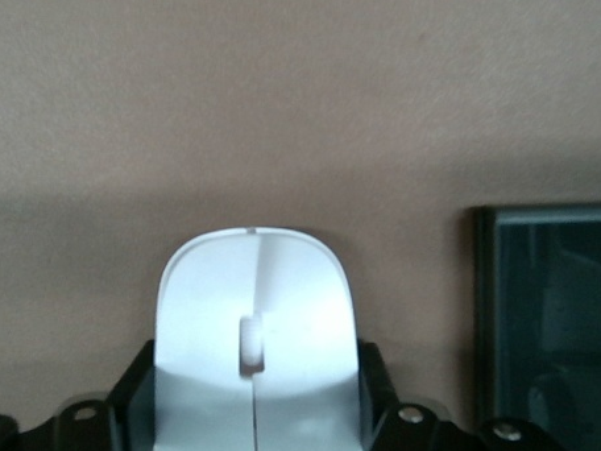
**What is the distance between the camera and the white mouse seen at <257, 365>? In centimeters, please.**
approximately 13.7 cm

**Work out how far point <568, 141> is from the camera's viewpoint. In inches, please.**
approximately 5.9 in

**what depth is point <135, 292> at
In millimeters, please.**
approximately 153 mm

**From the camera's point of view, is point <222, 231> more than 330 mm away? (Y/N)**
N

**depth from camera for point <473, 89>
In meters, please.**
approximately 0.147 m

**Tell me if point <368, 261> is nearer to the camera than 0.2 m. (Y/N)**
Y

